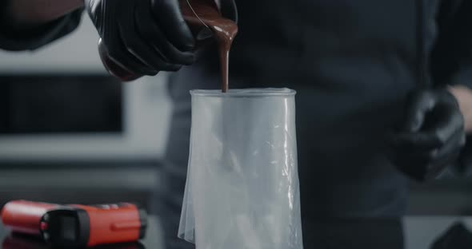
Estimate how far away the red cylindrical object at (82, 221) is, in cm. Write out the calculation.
Opposite edges: (1, 222), (146, 226)
Actual size: about 14.5 cm
Size in pixels = sqrt((146 - 1)^2 + (226 - 222)^2) = 145 px
Focal length: about 1000 px
Distance = focal length * actual size / size in pixels = 1000 * 14.5 / 145 = 100.0 cm
